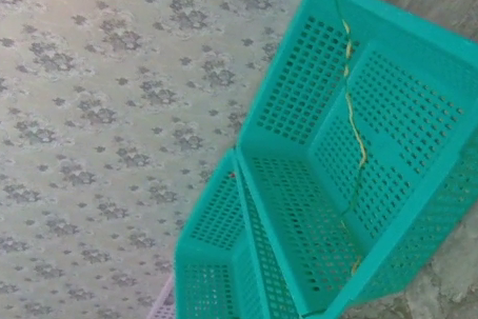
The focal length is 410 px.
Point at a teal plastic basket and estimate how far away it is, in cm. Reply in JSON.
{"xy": [439, 135], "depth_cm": 41.4}
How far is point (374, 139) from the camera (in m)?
0.500
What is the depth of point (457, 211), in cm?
35.3
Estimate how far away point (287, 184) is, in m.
0.542
